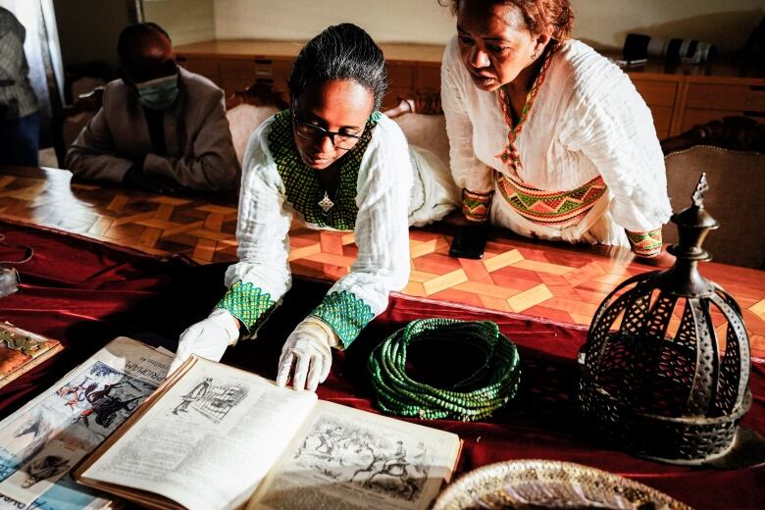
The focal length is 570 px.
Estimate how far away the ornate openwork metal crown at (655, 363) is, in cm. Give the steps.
Endpoints: (700, 176), (711, 462)
Actual span ≈ 34.3 cm
Apparent span = √((711 - 700)² + (462 - 176)²) = 286 px
Distance = focal length × actual span / apparent span = 570 × 34.3 / 286 = 68.4 cm
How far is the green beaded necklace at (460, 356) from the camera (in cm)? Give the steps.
Endpoints: (367, 367), (521, 372)
Actual span ≈ 21.6 cm
Apparent span = √((521 - 367)² + (372 - 367)²) = 154 px
Distance = focal length × actual span / apparent span = 570 × 21.6 / 154 = 79.9 cm
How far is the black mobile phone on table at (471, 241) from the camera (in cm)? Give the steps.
Endpoints: (451, 241), (487, 241)
Actual span ≈ 8.2 cm
Apparent span = 487 - 451 = 36 px
Distance = focal length × actual span / apparent span = 570 × 8.2 / 36 = 129.8 cm
